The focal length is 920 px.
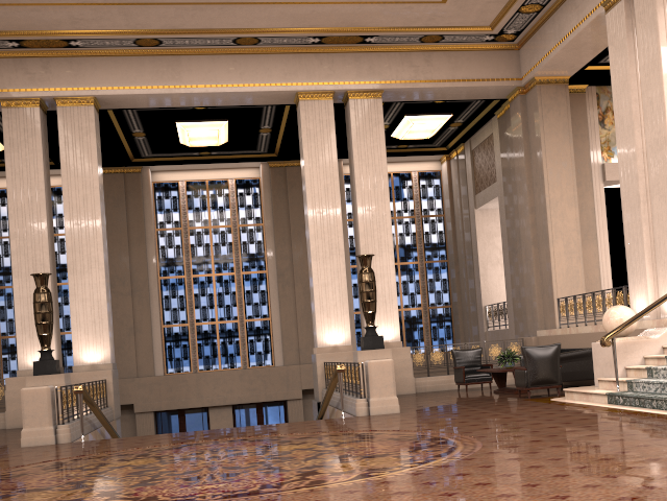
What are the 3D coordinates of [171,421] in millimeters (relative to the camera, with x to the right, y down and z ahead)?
(-4370, 4614, 24922)

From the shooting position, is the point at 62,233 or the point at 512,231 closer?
the point at 512,231

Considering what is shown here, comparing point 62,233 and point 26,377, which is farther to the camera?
point 62,233

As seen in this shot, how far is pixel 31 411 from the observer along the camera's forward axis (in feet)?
42.3

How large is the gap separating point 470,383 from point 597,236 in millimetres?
4792

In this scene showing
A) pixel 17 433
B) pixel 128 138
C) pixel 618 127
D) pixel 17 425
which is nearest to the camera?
pixel 618 127

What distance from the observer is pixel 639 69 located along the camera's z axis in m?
14.4

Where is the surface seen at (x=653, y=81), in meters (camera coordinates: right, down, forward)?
(4.78, -2.51, 13.61)

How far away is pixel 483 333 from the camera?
79.3ft

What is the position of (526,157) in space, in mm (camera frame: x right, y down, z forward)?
(4167, -2007, 19731)

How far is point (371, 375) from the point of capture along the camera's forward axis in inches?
531

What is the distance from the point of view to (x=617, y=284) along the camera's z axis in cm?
2737

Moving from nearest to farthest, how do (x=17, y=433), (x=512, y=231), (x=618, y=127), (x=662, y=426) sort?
(x=662, y=426) < (x=618, y=127) < (x=17, y=433) < (x=512, y=231)

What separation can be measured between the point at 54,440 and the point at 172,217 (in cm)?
1367

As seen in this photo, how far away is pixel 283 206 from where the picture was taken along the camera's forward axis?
25827 mm

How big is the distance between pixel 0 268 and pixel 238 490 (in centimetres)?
2023

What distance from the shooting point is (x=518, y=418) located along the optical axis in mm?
10978

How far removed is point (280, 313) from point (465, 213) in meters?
5.79

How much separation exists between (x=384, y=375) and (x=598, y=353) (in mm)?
3203

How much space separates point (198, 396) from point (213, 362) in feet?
4.49

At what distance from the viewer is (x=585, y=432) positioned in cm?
876

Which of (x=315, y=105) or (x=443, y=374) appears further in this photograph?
(x=443, y=374)

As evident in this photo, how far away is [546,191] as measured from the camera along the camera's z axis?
1895 centimetres
